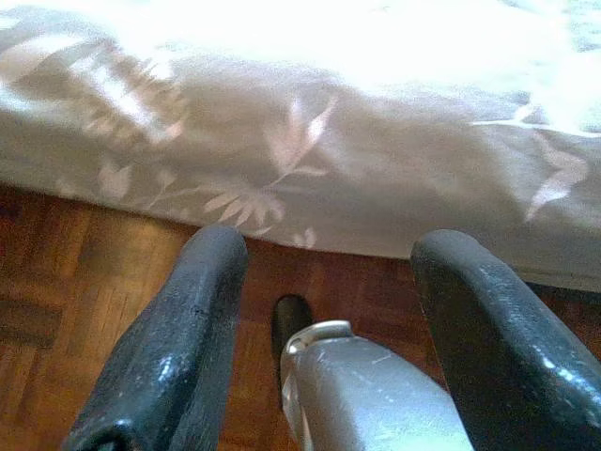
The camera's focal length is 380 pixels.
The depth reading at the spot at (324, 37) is 0.25 meters.
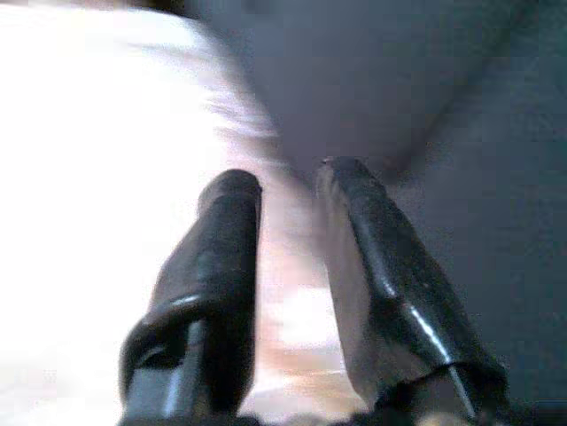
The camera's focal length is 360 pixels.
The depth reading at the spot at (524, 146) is 0.18 meters.
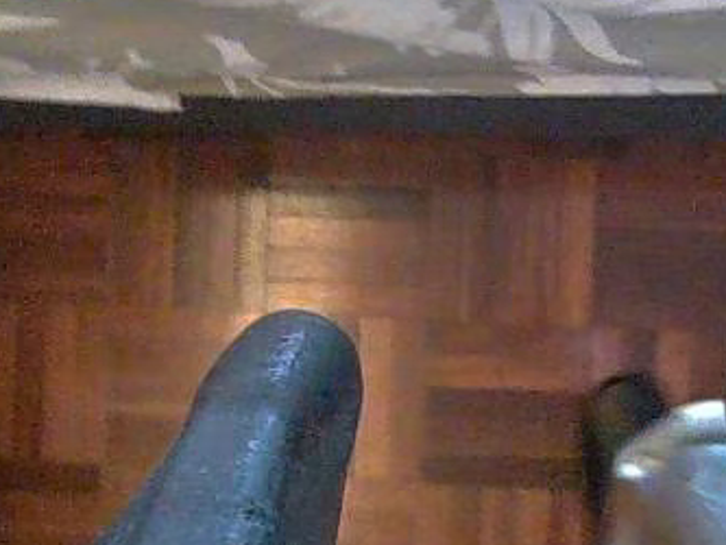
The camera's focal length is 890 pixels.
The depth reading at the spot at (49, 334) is 0.76 meters.
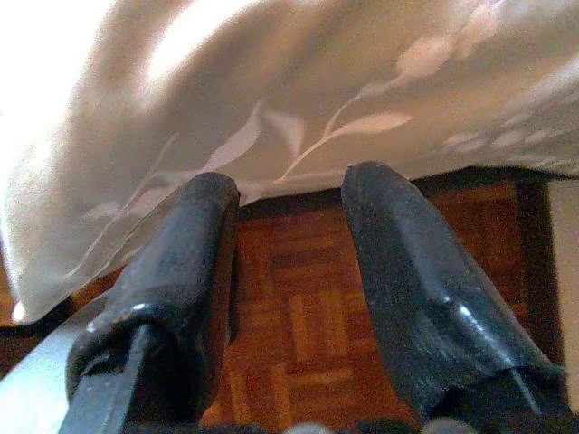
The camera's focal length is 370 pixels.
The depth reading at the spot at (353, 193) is 0.09 meters.
